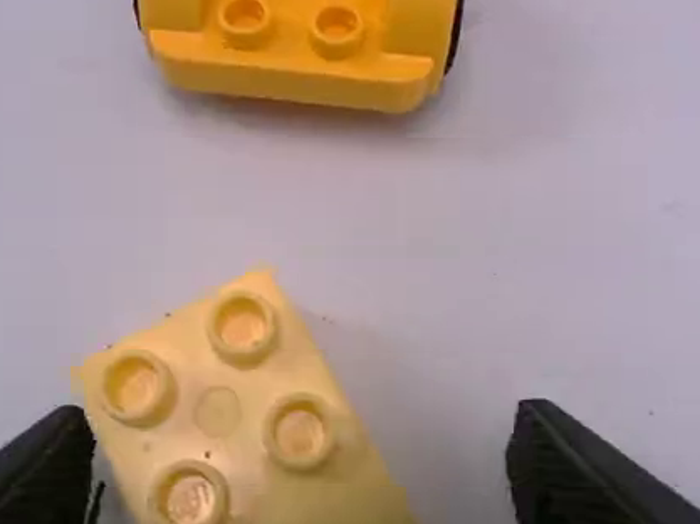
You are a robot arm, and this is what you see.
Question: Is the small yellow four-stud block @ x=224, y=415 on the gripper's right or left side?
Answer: Looks like left.

